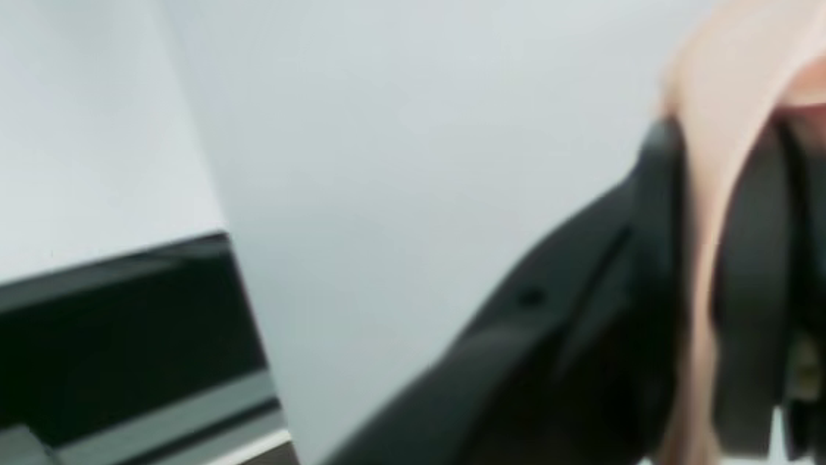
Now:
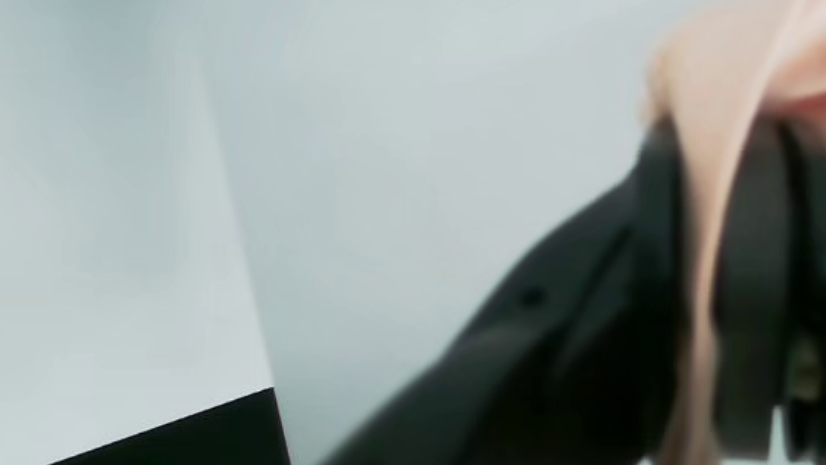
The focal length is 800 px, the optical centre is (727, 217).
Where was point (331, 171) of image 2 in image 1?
out of view
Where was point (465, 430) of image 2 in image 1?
on the gripper
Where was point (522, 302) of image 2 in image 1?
on the gripper
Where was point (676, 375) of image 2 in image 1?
on the gripper
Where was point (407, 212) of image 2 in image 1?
out of view
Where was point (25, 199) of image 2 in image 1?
out of view
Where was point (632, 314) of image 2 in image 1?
on the gripper
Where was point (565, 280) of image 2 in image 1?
on the gripper
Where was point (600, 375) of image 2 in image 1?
on the gripper
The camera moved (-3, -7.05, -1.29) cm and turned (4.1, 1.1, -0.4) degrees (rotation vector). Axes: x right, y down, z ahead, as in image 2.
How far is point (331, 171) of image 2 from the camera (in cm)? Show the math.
Match in image 1: out of view, so can't triangulate
Depth by eye: about 33.6 cm
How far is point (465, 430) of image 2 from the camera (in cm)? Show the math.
Match in image 1: it moves with the camera, so can't triangulate
Depth by eye: about 6.7 cm
